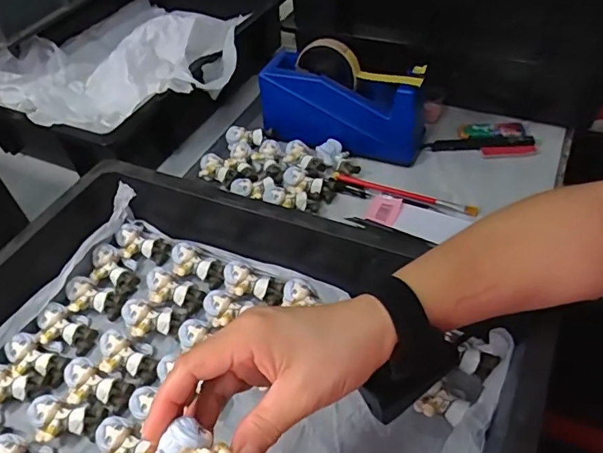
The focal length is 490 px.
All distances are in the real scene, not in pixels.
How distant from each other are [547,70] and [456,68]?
3.66 inches

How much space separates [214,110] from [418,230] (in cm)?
33.2

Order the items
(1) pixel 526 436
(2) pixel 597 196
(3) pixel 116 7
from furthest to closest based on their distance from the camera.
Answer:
(3) pixel 116 7
(2) pixel 597 196
(1) pixel 526 436

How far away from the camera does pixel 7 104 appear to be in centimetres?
62.5

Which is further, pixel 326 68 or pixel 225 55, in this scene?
pixel 225 55

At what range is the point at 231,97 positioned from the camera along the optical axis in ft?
2.527

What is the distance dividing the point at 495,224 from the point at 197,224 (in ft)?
0.993

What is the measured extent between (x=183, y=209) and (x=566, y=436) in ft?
1.835

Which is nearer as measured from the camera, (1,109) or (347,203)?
(347,203)

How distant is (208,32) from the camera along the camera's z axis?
28.43 inches

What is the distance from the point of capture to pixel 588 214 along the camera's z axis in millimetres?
315

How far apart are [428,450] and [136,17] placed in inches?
30.58

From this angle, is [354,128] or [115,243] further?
[354,128]

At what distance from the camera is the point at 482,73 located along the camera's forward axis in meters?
0.548

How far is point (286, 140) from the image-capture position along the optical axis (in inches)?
24.72

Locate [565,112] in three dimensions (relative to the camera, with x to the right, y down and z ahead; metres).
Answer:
(0.305, -0.132, 0.579)

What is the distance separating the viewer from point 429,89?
586mm

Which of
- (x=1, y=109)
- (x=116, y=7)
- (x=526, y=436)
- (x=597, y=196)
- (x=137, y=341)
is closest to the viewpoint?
(x=526, y=436)

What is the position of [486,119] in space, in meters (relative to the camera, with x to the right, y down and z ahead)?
(0.214, -0.124, 0.577)

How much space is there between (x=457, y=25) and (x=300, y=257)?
0.306m

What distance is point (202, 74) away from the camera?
618mm

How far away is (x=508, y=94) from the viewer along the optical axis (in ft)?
1.885

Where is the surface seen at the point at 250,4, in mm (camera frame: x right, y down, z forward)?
(-77, -333, 738)
